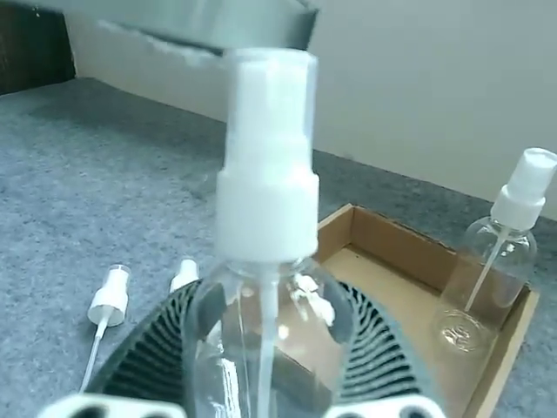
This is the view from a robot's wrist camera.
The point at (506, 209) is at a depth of 8.5 in.
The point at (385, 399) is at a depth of 3.0 in.
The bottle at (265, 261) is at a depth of 3.7 in.
